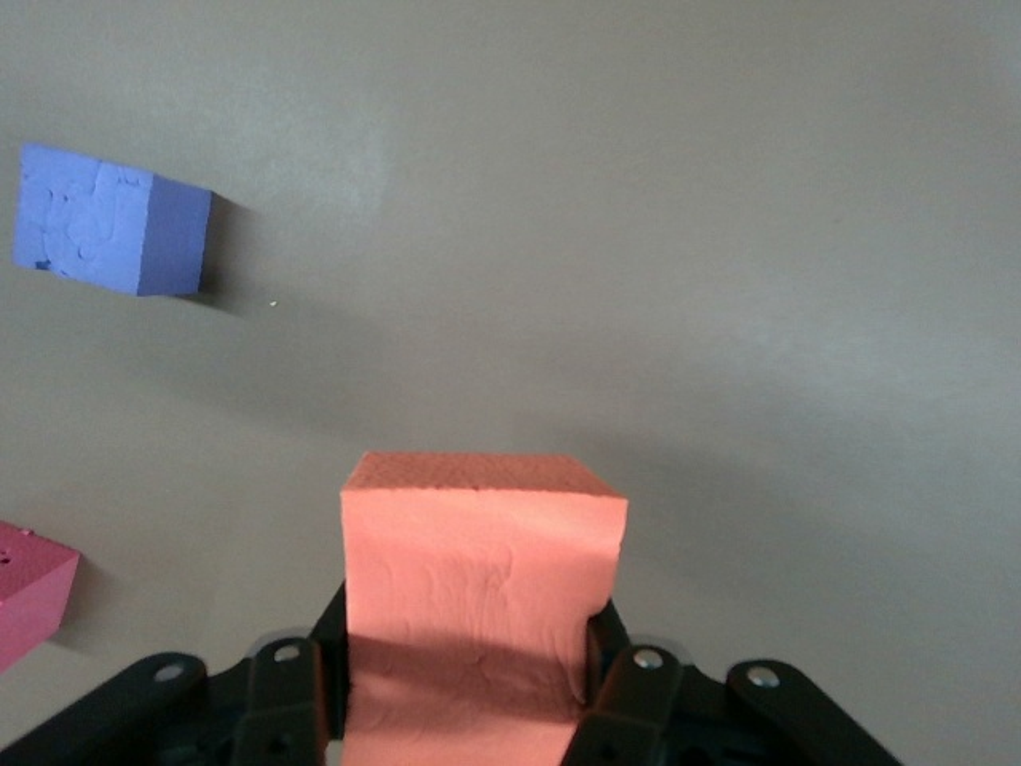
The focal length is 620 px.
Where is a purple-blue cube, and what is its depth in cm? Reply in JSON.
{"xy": [112, 222], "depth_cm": 29.3}
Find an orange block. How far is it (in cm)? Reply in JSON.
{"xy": [477, 591], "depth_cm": 12.5}
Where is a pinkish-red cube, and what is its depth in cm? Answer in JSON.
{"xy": [29, 594], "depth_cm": 35.2}
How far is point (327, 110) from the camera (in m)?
0.336
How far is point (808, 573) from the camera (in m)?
0.382
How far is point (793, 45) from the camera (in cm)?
32.6
